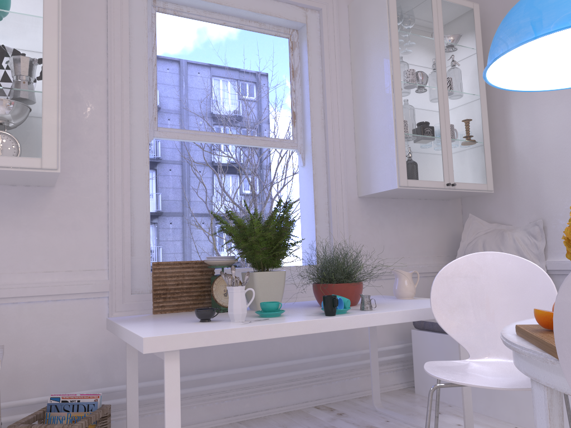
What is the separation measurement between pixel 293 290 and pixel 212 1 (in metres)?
1.77

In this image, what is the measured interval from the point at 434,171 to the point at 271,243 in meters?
1.31

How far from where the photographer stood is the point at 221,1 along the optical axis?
2.94 m

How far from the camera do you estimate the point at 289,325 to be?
176cm

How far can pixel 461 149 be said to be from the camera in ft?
10.4

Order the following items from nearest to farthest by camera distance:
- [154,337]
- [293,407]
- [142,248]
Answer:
1. [154,337]
2. [142,248]
3. [293,407]

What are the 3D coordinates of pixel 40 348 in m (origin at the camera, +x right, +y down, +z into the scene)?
(-1.13, 0.62, 2.28)

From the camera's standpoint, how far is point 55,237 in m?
2.36

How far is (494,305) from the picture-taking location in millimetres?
1874

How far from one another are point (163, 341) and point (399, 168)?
72.2 inches

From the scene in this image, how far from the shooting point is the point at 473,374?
1.66 metres

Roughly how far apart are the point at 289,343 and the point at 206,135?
1.31m

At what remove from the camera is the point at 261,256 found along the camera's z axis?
2.19 meters

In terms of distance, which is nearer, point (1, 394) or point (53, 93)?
point (53, 93)

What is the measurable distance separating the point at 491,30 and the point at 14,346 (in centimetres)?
348

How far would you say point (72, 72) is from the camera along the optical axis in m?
2.47

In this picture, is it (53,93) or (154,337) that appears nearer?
(154,337)

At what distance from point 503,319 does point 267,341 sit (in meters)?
1.37

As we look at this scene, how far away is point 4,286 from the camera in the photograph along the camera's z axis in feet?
7.28

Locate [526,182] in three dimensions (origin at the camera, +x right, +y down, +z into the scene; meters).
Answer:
(1.56, -0.20, 3.20)

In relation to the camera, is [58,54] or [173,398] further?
[58,54]

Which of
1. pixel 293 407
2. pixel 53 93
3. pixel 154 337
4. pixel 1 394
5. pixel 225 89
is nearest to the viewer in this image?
pixel 154 337

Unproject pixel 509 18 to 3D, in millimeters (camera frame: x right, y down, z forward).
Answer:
(664, -580, 1464)
